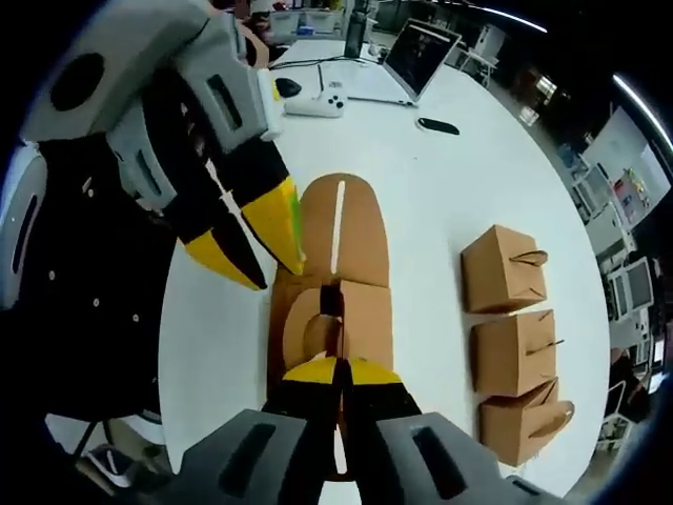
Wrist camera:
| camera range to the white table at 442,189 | 36cm |
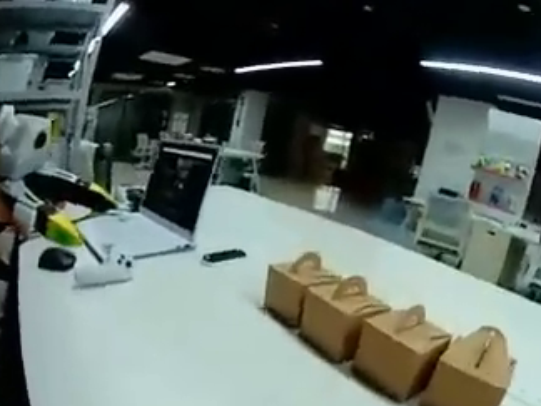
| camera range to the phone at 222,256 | 84cm |
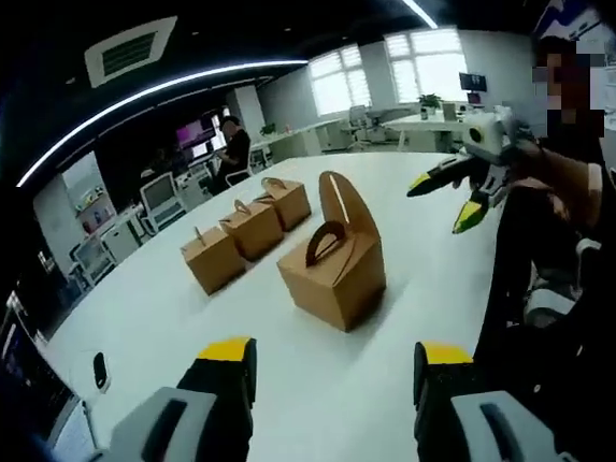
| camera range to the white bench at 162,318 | 38cm |
